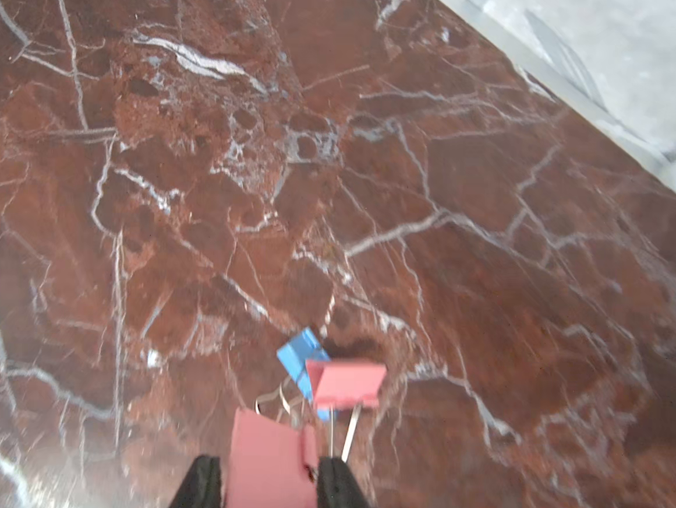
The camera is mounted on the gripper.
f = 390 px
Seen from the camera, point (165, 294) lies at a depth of 10 inches.
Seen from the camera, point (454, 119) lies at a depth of 13 inches.
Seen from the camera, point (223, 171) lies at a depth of 12 inches.
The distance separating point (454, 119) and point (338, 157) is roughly 4 inches.
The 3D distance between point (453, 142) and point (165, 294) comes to 10 inches.
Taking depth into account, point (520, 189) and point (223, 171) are 9 inches apart.
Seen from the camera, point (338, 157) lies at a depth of 12 inches.
